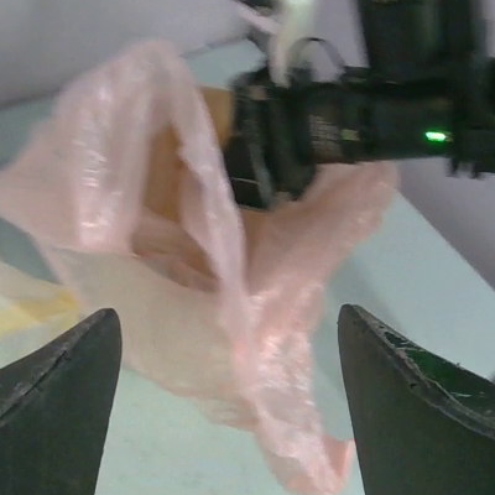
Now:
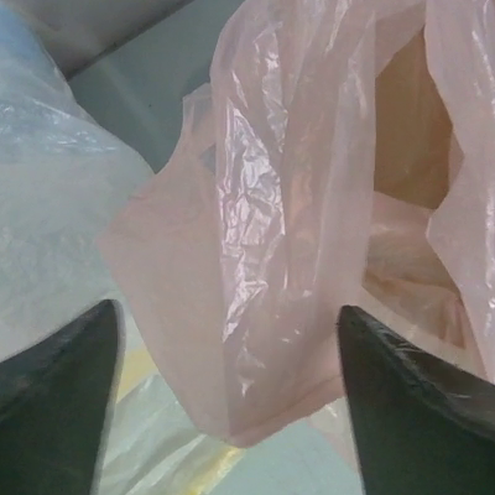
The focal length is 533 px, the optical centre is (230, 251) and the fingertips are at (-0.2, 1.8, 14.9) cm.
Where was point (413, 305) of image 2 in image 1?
[159, 266]
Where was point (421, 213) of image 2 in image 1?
[163, 218]
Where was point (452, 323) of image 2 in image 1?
[177, 273]
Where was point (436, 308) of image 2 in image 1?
[167, 266]
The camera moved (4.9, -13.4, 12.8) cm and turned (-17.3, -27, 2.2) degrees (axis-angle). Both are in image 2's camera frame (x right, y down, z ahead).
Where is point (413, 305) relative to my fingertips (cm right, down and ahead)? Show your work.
Match in image 1: (159, 266)
Lens distortion: small
Corrected for the turn = (159, 266) rotated by (17.3, 27, -2.2) degrees = (420, 92)
Disparity in y = 92 − 305 = -213 px
Pixels from centre = 92 − 251 = -159 px
Depth = (focal length × move down − pixels from centre × move ahead) / disparity = (533 × (-13.4) − (-159) × 12.8) / (-213) = (-7142.2 − (-2035.2)) / (-213) = -5107 / (-213) = 24.0 cm
Right of the camera = (x − centre x) × depth / focal length = (413 − 230) × 24.0 / 533 = 8.2 cm
Down from the camera = (y − centre y) × depth / focal length = (305 − 251) × 24.0 / 533 = 2.4 cm
From the fingertips = (right, down, depth) − fingertips = (8.2, 2.4, 24.0) − (-0.2, 1.8, 14.9) = (8.4, 0.6, 9.1) cm
Is that point where the fingertips would close? no
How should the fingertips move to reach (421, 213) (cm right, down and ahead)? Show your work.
Match in image 1: (163, 218)
Lens distortion: small
Corrected for the turn = (163, 218) rotated by (17.3, 27, -2.2) degrees = (424, 36)
Disparity in y = 36 − 213 = -177 px
Pixels from centre = 36 − 251 = -215 px
Depth = (focal length × move down − pixels from centre × move ahead) / disparity = (533 × (-13.4) − (-215) × 12.8) / (-177) = (-7142.2 − (-2752)) / (-177) = -4390.2 / (-177) = 24.8 cm
Right of the camera = (x − centre x) × depth / focal length = (421 − 230) × 24.8 / 533 = 8.9 cm
Down from the camera = (y − centre y) × depth / focal length = (213 − 251) × 24.8 / 533 = -1.8 cm
From the fingertips = (right, down, depth) − fingertips = (8.9, -1.8, 24.8) − (-0.2, 1.8, 14.9) = (9.1, -3.6, 9.9) cm
Is that point where the fingertips would close? no
